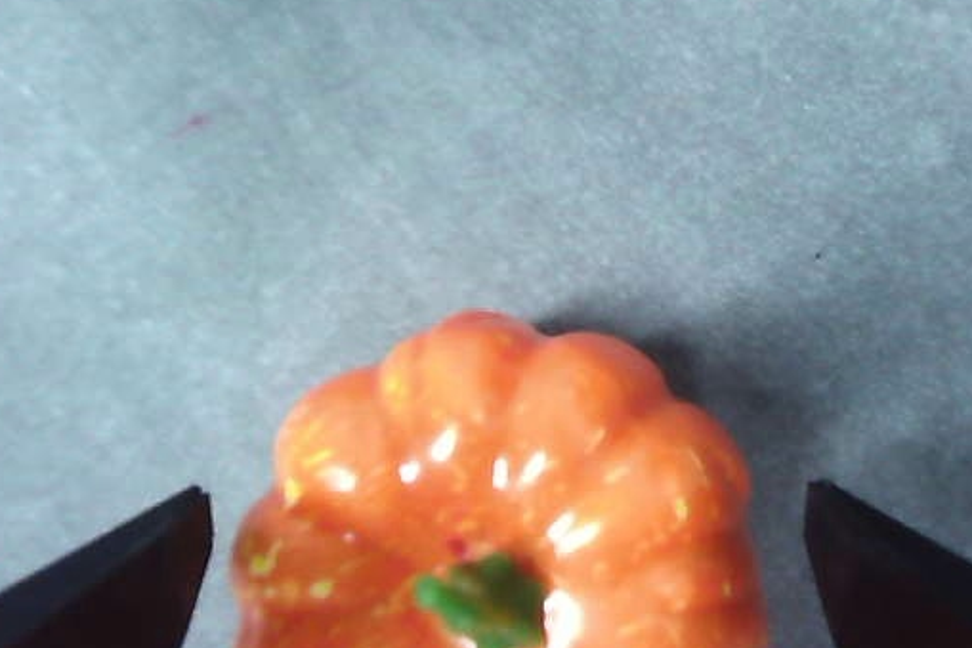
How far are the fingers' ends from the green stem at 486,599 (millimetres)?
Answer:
17 mm
